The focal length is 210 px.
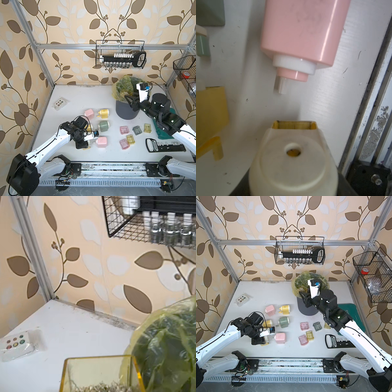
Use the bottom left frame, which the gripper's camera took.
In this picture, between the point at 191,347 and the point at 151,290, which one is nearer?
the point at 191,347

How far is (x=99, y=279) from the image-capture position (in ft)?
2.38

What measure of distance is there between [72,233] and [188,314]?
1.758 ft

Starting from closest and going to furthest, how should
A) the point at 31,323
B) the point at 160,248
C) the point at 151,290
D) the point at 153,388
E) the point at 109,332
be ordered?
the point at 153,388 < the point at 160,248 < the point at 151,290 < the point at 109,332 < the point at 31,323

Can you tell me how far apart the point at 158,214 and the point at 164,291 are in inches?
11.01

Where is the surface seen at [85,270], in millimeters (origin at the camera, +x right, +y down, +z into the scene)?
(-41, -73, 747)

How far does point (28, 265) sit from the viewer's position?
0.87m

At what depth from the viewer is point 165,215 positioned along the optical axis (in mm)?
354

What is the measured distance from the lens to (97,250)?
67.9cm

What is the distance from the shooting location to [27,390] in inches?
22.34

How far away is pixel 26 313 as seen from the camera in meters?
0.89

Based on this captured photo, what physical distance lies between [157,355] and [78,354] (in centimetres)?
44.2

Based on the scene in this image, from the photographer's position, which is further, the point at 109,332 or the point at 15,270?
the point at 15,270

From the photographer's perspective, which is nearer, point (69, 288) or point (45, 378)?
point (45, 378)

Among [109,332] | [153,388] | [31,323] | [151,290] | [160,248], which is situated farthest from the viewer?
[31,323]

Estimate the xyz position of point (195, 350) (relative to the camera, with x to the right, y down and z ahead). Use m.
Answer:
(0.108, 0.058, 0.228)

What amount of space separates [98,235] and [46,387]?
431 millimetres

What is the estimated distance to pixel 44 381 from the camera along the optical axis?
58.1 cm

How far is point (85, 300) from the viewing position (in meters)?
0.82

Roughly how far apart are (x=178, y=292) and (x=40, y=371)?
1.461 ft

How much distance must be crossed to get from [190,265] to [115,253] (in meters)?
0.21

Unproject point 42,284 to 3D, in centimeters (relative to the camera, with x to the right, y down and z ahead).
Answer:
(-22.8, -3.5, 91.1)

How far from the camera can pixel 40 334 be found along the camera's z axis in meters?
0.75
